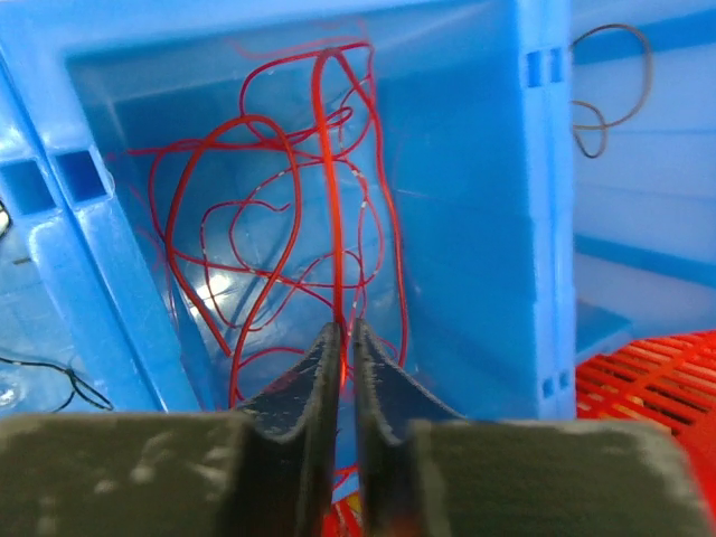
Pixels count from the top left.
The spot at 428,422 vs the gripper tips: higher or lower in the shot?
Lower.
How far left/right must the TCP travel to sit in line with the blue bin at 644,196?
Right 0.190 m.
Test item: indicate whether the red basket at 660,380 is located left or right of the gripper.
Right.
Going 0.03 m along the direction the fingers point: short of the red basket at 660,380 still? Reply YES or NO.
YES.
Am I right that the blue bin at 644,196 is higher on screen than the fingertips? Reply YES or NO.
YES.
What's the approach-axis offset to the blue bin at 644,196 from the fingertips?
Approximately 0.137 m.
